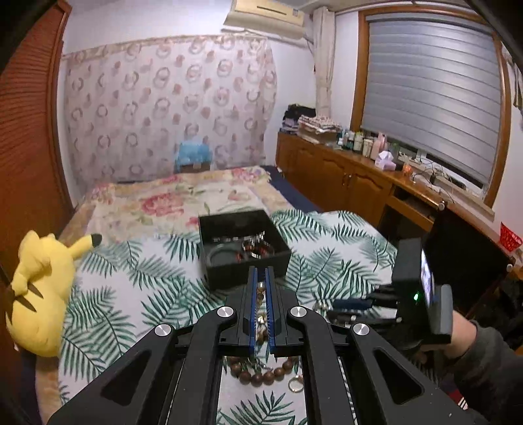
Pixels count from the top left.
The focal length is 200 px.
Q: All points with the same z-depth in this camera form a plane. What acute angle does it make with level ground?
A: roughly 58 deg
